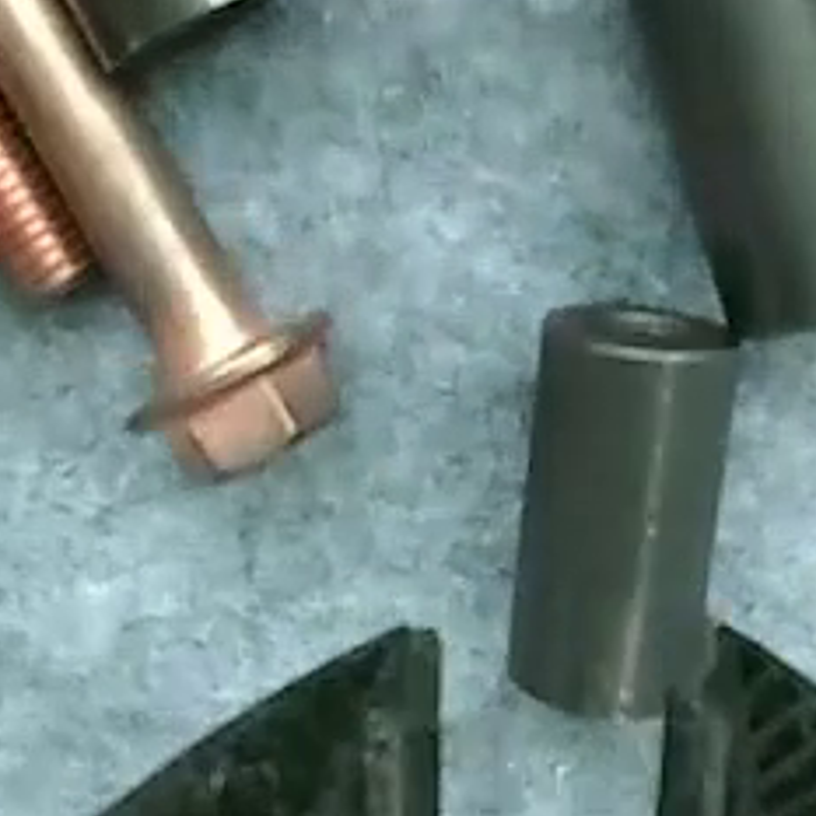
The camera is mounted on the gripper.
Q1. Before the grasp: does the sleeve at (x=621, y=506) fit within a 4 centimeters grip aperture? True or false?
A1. True.

